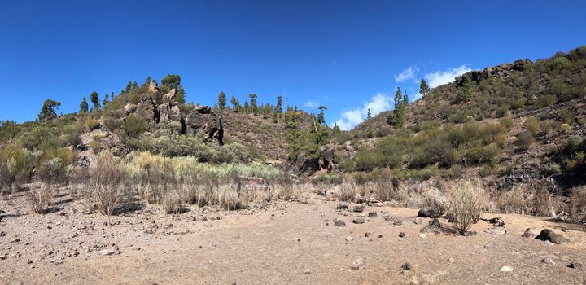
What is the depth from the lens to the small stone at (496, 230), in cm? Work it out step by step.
Edges: (484, 230), (506, 230)
Physical span across the line of sight ≈ 40.1 cm
Span in pixels = 506 - 484 = 22 px
Focal length ≈ 330 px
Depth = focal length × physical span / span in pixels = 330 × 40.1 / 22 = 601.5 cm
